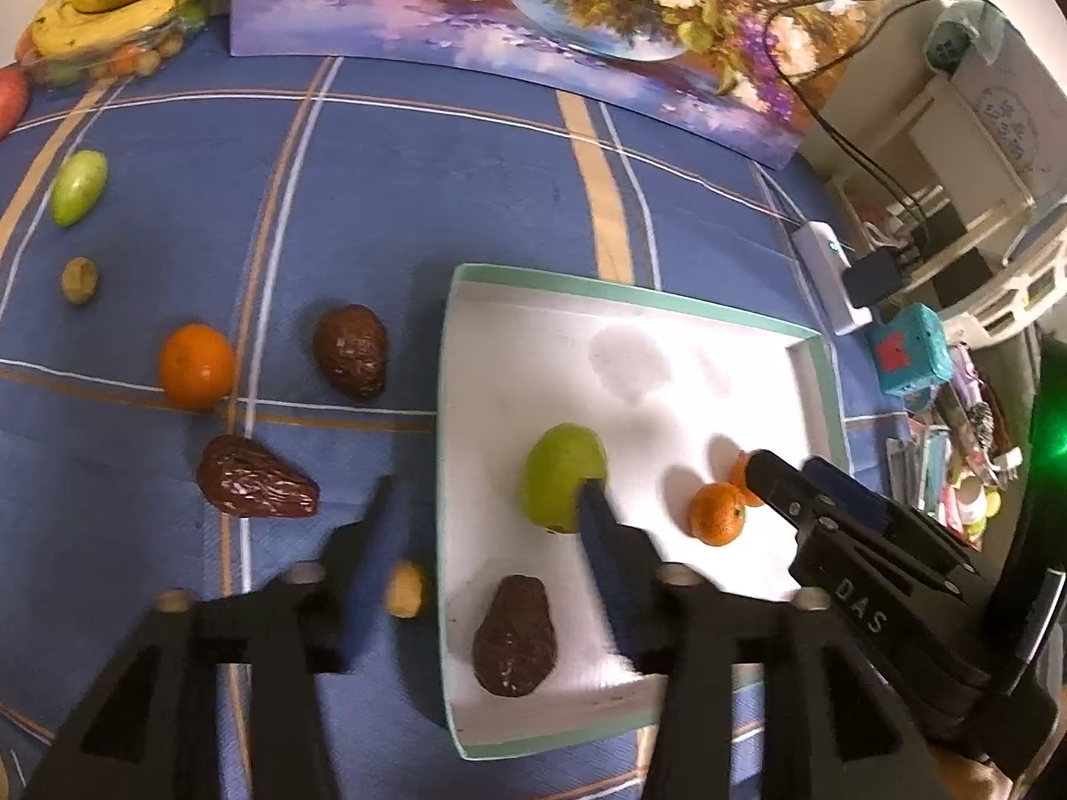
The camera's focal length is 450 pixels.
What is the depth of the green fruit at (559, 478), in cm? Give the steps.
Real size ≈ 4.8 cm
Endpoints: (533, 524), (589, 429)
Apparent size = √((589 − 533)² + (524 − 429)²) = 110 px
Distance from the camera = focal length × real size / apparent size = 450 × 4.8 / 110 = 19.6 cm
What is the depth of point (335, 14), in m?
0.260
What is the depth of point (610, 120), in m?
0.342
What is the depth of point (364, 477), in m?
0.194
